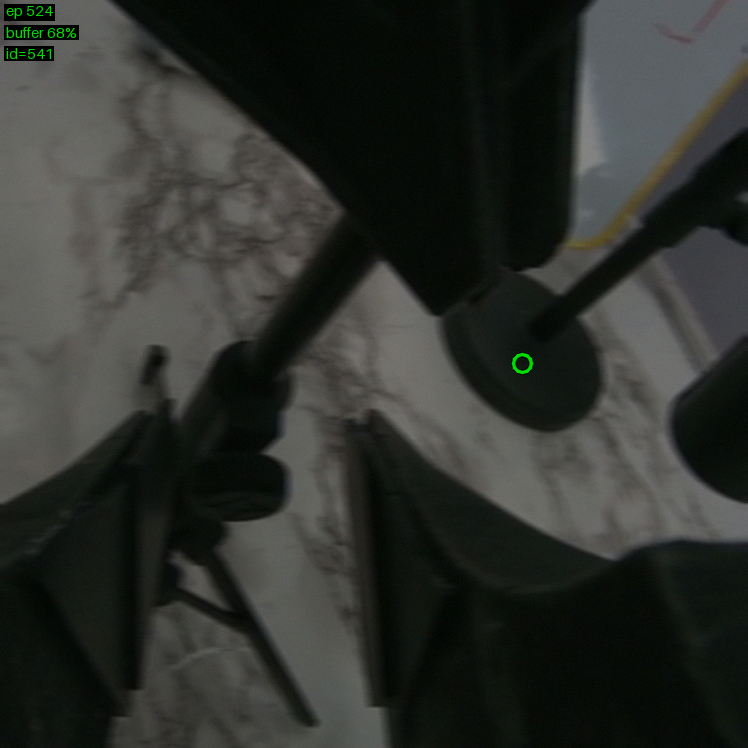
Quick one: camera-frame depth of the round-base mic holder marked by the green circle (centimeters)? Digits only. 41.8
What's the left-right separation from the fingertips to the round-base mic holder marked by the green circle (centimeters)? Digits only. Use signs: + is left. -14.3
